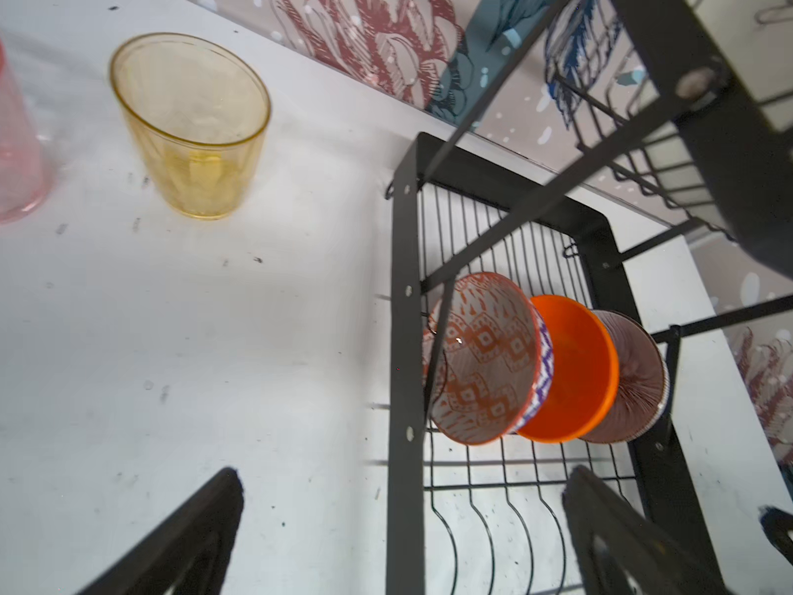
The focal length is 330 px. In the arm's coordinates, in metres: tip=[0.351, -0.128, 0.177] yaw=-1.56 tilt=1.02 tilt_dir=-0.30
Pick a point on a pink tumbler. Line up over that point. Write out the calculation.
Pink tumbler: pixel (5, 187)
Where the gripper would land: (288, 480)
Gap right in the image: about -0.183 m
Gap up in the image: about 0.141 m
Image right, in the arm's axes = (cos(yaw), sin(yaw)) = (cos(-1.56), sin(-1.56)) = (0.011, -1.000)
Image up, in the arm's axes = (-sin(yaw), cos(yaw)) = (1.000, 0.011)
Move = gap right * image right + gap up * image up = -0.183 * (0.011, -1.000) + 0.141 * (1.000, 0.011) = (0.139, 0.185) m
New position = tip + move = (0.351, -0.128) + (0.139, 0.185) = (0.490, 0.057) m
Length of the move = sqrt(0.139^2 + 0.185^2) = 0.231 m
Lined up before the move (within 0.02 m)? 0.231 >= 0.02, so no
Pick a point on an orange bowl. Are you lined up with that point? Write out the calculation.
Orange bowl: pixel (580, 399)
Where the gripper would land: (288, 480)
Gap right in the image: about 0.193 m
Gap up in the image: about 0.048 m
Image right, in the arm's axes = (cos(yaw), sin(yaw)) = (cos(-1.56), sin(-1.56)) = (0.011, -1.000)
Image up, in the arm's axes = (-sin(yaw), cos(yaw)) = (1.000, 0.011)
Move = gap right * image right + gap up * image up = 0.193 * (0.011, -1.000) + 0.048 * (1.000, 0.011) = (0.050, -0.192) m
New position = tip + move = (0.351, -0.128) + (0.050, -0.192) = (0.401, -0.320) m
Length of the move = sqrt(0.050^2 + (-0.192)^2) = 0.198 m
Lined up (within 0.02 m)? 0.198 >= 0.02, so no
